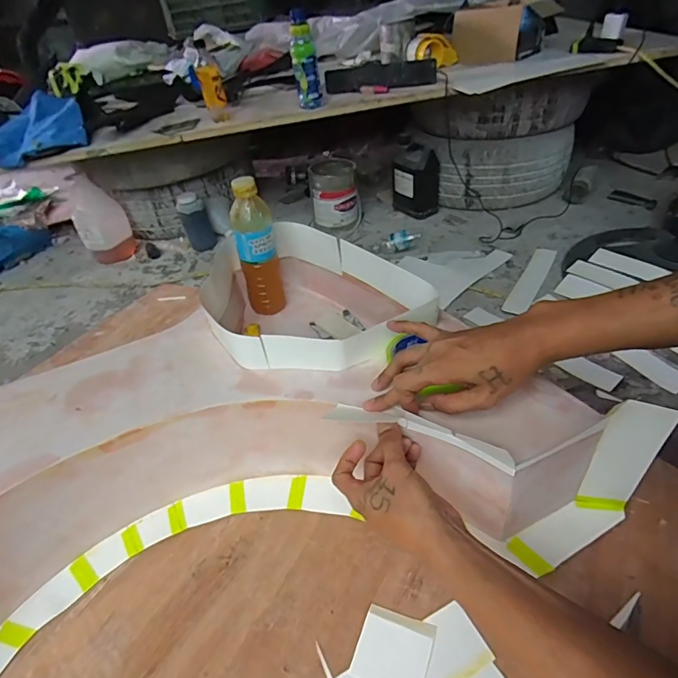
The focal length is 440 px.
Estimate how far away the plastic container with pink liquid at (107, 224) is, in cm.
152.2
